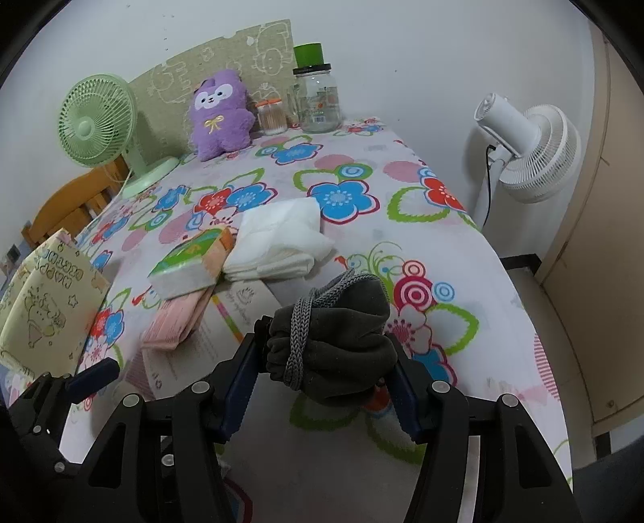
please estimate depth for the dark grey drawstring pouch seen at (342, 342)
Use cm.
That's 9.5 cm.
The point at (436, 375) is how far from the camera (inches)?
Somewhere near 4.7 in.
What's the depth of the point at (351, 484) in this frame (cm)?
Roughly 8.8 cm from the viewpoint.
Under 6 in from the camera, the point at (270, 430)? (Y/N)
Y
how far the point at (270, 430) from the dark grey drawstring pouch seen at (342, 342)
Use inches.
They're about 2.7 in apart.
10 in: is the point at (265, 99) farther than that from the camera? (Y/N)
Y
